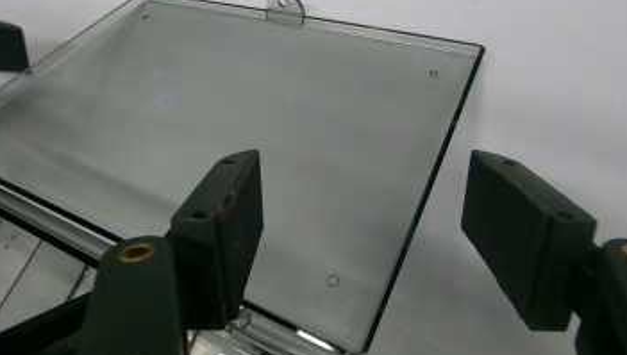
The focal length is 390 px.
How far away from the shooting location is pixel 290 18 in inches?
7.19

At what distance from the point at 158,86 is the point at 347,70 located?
9.3cm

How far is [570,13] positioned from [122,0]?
0.23 meters

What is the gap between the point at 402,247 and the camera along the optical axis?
0.13m

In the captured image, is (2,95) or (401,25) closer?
(401,25)

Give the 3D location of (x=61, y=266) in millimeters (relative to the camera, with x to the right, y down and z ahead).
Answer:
(-104, 37, 165)

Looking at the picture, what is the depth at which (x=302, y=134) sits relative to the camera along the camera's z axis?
0.522ft

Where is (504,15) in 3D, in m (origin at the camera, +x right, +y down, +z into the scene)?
(0.079, -0.067, 0.154)

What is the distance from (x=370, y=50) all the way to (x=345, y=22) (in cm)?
2.1

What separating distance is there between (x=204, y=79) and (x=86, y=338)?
0.15 meters

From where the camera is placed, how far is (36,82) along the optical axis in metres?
0.21

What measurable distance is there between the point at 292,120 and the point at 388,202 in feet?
0.18

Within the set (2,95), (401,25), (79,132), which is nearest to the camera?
(401,25)

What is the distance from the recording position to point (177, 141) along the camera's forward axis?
0.17 m

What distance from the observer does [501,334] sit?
11.7cm

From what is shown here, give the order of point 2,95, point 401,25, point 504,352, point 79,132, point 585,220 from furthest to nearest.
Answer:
point 2,95 > point 79,132 > point 401,25 > point 504,352 > point 585,220

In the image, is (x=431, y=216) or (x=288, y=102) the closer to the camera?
(x=431, y=216)

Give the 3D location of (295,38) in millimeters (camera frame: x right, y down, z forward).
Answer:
(-8, -64, 177)

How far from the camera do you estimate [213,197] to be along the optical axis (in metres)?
0.08

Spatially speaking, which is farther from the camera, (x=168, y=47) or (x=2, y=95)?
(x=2, y=95)

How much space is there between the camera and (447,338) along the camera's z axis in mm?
121

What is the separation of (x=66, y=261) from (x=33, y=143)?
71mm

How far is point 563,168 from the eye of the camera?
12.8cm
